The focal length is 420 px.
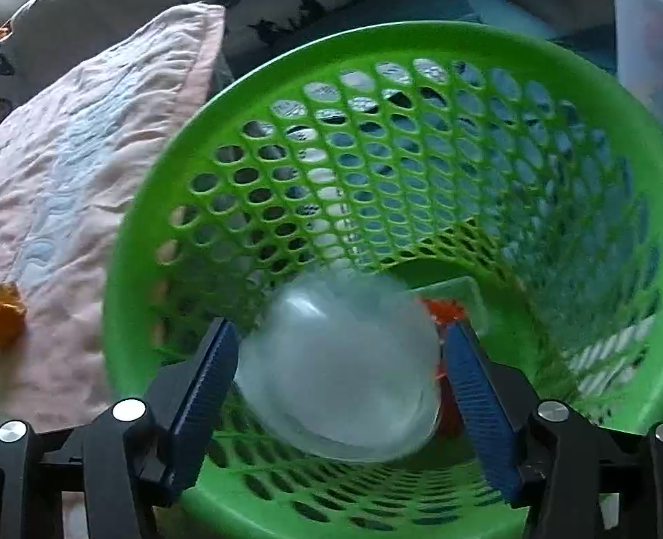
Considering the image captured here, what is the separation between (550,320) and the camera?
11.76 inches

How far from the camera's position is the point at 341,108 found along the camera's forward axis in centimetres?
26.0

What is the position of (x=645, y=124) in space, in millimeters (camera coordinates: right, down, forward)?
(141, -60, 142)

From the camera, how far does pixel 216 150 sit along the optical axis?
0.237 metres

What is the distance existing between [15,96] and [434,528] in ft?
4.943

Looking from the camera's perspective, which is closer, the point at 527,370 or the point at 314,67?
the point at 314,67

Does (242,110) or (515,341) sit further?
(515,341)

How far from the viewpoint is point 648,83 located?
0.357 metres

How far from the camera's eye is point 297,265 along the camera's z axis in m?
0.328

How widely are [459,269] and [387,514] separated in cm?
27.6

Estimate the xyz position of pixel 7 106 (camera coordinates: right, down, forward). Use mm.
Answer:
(-1062, -485, 999)

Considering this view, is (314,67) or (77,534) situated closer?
(77,534)

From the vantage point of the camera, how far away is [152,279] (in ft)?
0.664

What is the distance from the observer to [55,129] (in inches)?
14.50

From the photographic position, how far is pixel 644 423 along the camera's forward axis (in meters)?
0.099

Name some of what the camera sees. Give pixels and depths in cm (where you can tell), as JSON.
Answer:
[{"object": "red wrapper", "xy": [440, 309]}, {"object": "green basket", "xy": [406, 40], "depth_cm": 22.2}, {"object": "orange scrap", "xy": [1, 319], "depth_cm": 20.6}, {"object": "clear dome lid", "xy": [344, 381]}, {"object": "pink bedspread", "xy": [62, 188], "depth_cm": 29.4}]

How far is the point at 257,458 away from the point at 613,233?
0.201m

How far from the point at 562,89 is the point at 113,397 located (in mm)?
262
